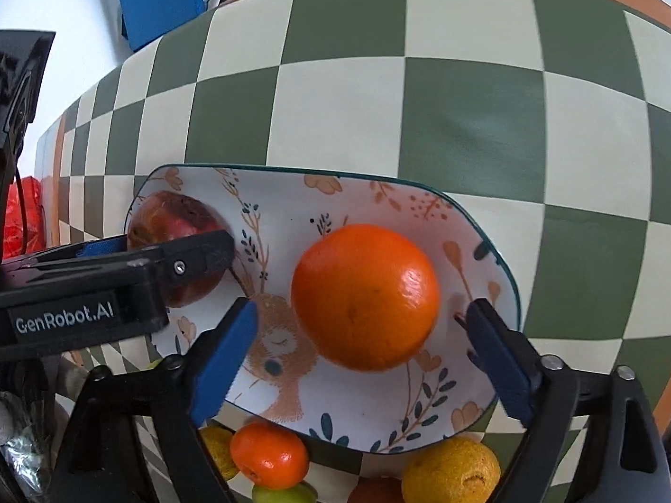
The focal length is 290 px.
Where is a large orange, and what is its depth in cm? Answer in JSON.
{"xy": [365, 297], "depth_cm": 10.0}
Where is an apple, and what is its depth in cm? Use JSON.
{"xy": [173, 227], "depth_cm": 12.3}
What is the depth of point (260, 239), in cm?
16.5
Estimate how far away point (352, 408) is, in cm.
15.2
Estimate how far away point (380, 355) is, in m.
0.101
